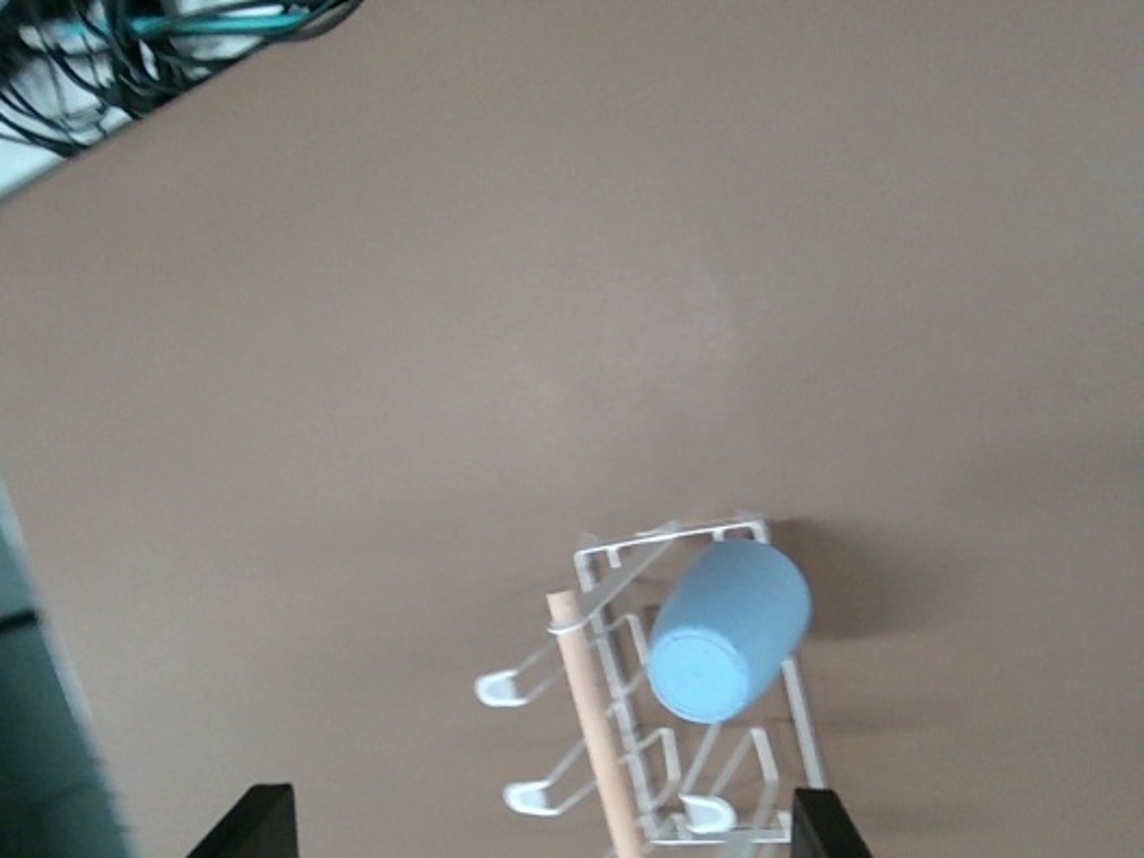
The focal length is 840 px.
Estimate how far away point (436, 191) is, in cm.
58.1
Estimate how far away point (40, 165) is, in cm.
71.8
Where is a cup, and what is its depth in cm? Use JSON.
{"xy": [731, 629], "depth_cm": 40.7}
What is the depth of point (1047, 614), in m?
0.494
